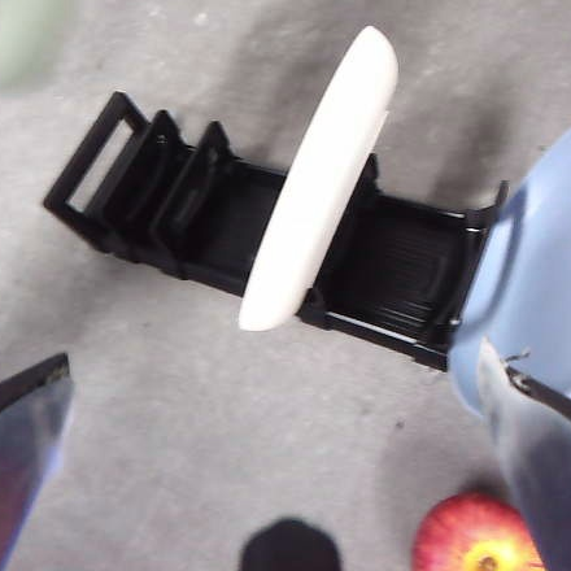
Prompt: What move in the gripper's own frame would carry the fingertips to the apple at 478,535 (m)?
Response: The fingertips need to go 0.102 m right, 0.170 m down and 0.115 m forward.

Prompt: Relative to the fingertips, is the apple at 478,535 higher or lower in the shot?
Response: The apple at 478,535 is lower in the shot.

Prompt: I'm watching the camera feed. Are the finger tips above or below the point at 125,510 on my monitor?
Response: In the shot, the finger tips are above the point at 125,510.

